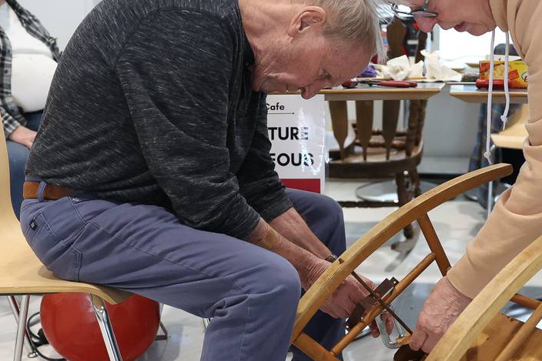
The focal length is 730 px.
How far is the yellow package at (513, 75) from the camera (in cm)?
265.2
